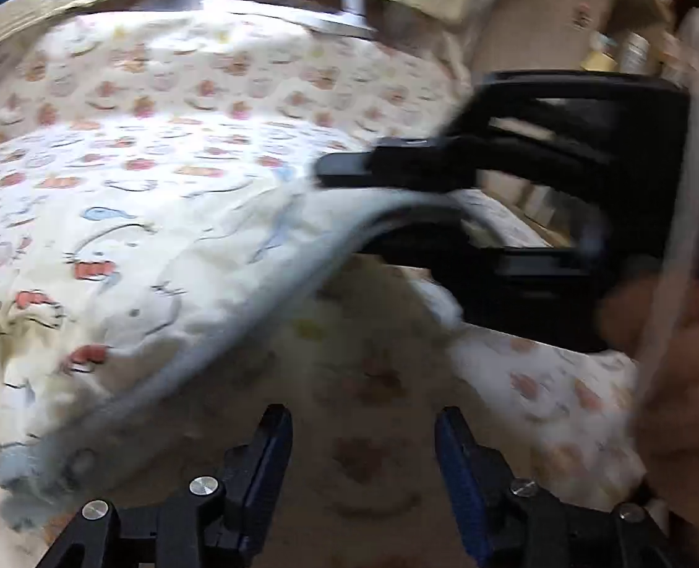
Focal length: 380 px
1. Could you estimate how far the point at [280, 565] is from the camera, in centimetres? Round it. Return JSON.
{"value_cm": 11}
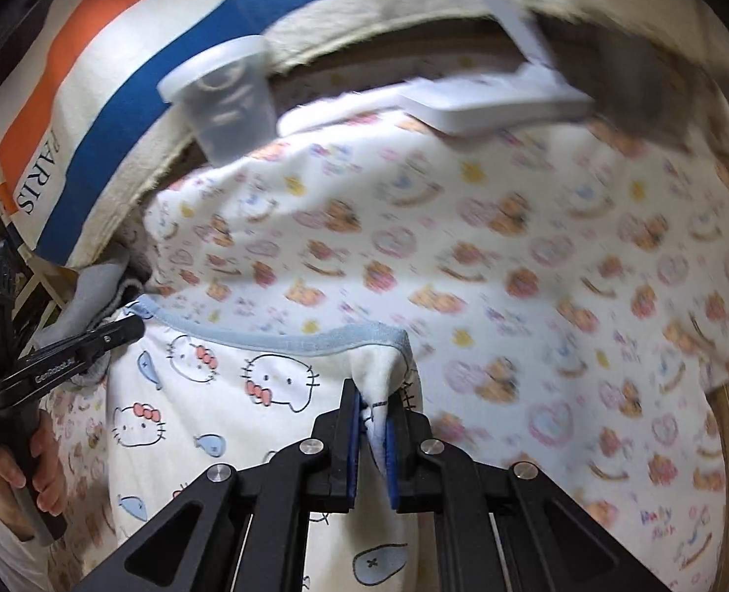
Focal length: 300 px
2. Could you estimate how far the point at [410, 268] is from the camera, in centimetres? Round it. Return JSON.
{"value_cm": 27}
